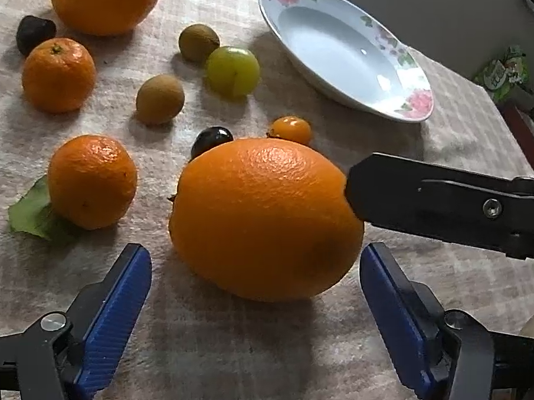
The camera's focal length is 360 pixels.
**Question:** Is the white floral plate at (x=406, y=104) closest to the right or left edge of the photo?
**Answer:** Right.

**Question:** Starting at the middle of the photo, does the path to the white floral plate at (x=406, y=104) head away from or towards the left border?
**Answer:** Away from.

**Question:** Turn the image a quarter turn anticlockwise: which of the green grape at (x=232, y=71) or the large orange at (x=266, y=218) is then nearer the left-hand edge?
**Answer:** The green grape.

